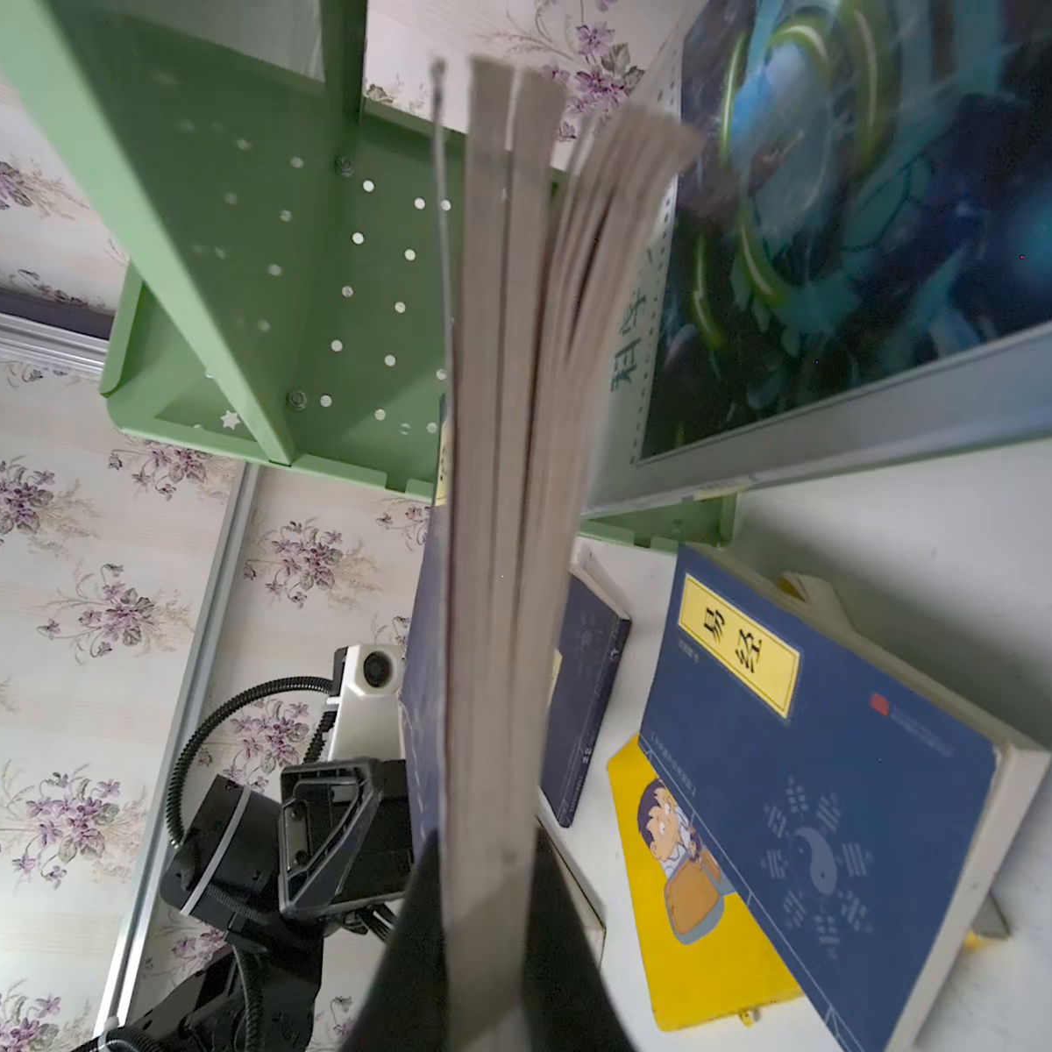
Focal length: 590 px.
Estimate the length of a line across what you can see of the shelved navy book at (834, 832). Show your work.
Actual size ≈ 18.4 cm
Opposite edges: (644, 718), (975, 916)
Size in pixels = √((975 - 644)² + (916 - 718)²) = 386 px
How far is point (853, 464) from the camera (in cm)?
12.5
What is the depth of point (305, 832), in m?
0.299
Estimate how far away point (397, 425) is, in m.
0.335
